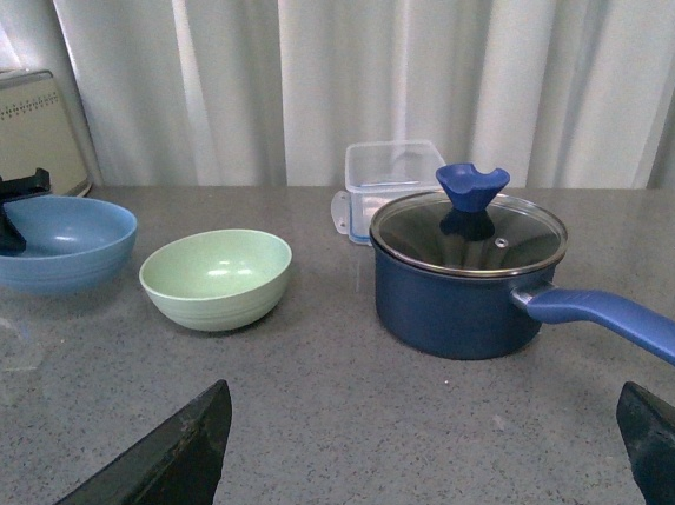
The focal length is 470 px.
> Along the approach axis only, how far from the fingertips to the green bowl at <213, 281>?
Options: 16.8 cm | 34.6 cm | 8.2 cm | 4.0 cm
34.6 cm
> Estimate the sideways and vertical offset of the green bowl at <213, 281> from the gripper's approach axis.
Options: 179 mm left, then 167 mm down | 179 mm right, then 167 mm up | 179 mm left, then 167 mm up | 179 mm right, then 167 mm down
179 mm left, then 167 mm down
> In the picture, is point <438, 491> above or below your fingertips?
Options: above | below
below
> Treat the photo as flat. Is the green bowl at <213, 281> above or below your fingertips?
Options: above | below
above
